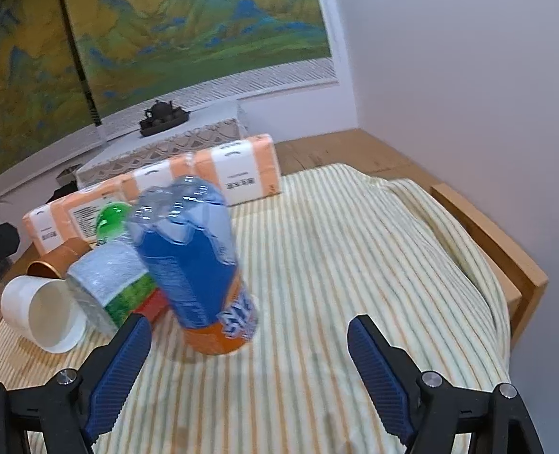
**Question:** Guess how far the cup at 45,313 is from the lens. Reply in plain English.
**Answer:** Relative to the camera, the cup at 45,313 sits at a depth of 20.5 cm.

**Question:** From the camera's point of view, is the spot at 403,217 or the spot at 386,313 farther away? Reply in plain English.
**Answer:** Depth comparison of the spot at 386,313 and the spot at 403,217: the farther is the spot at 403,217.

**Question:** How far from the camera would you say the spot at 14,128 is? Reply in plain English.
**Answer:** The camera is separated from the spot at 14,128 by 135.0 cm.

**Question:** Does the spot at 90,265 or the spot at 123,89 sit farther from the camera? Reply in plain English.
**Answer:** Looking at the spot at 90,265 and the spot at 123,89, the one further back is the spot at 123,89.

**Question:** Please estimate how far the cup at 45,313 lies from the spot at 14,128. Reply in plain English.
**Answer:** distance from the cup at 45,313 to the spot at 14,128 is roughly 214.6 cm

**Question:** how far is the spot at 123,89 from the spot at 386,313 in real life
Reply in plain English.
**Answer:** The estimated distance from the spot at 123,89 to the spot at 386,313 is 184.3 cm.

